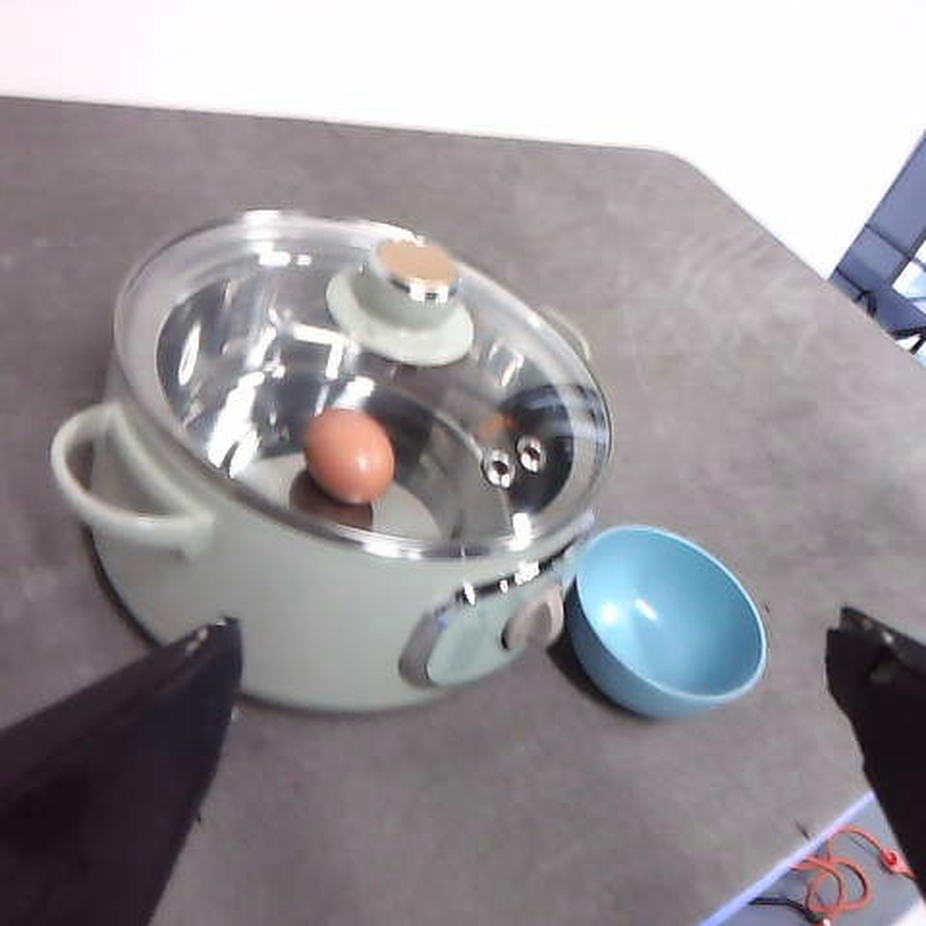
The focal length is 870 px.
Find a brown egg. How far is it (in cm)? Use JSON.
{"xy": [352, 462], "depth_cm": 44.8}
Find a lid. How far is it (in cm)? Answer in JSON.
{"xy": [265, 319], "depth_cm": 45.1}
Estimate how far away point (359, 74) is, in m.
0.889
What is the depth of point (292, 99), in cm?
87.0
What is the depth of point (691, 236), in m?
1.028
